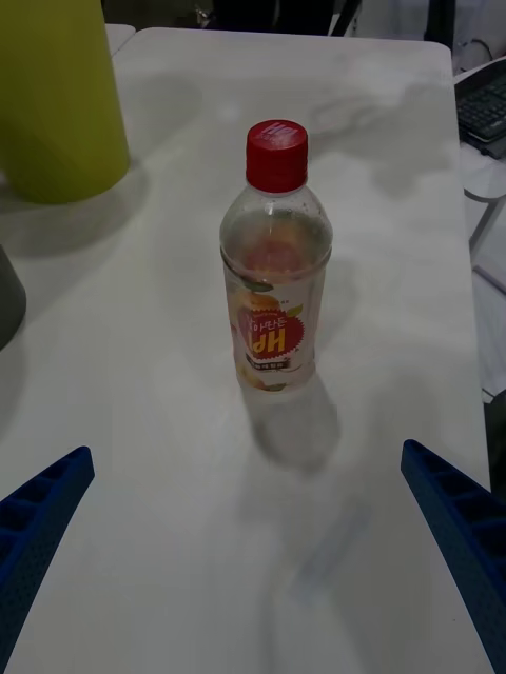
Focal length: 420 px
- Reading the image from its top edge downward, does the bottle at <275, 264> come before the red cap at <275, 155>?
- No.
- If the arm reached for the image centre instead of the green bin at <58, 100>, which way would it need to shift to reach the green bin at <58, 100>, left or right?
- Left.
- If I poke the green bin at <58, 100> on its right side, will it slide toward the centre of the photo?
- No.
